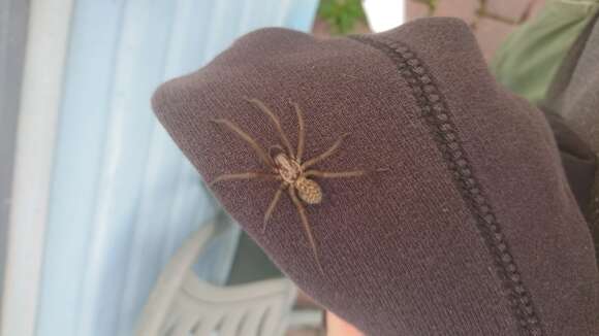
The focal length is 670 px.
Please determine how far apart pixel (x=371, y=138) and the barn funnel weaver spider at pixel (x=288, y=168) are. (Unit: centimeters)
Around 2 centimeters, point to point.

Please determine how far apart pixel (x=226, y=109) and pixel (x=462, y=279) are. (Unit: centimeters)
Around 7 centimeters, point to point.

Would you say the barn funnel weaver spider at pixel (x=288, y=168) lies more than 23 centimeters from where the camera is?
No

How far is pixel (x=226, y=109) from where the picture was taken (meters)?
Estimated at 0.17 meters.

